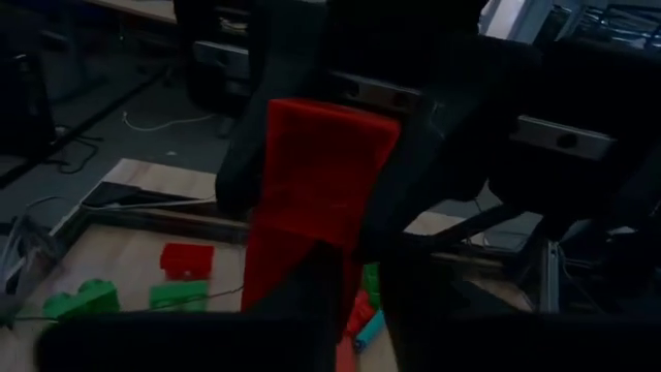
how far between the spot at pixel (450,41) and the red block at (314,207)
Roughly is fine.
About 7 cm.
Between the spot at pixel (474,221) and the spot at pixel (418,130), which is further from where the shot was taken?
The spot at pixel (474,221).
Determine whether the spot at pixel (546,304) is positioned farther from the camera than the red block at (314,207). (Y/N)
Y.
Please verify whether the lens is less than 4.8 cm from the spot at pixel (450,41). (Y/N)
N.
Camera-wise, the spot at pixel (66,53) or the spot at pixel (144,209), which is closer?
The spot at pixel (144,209).
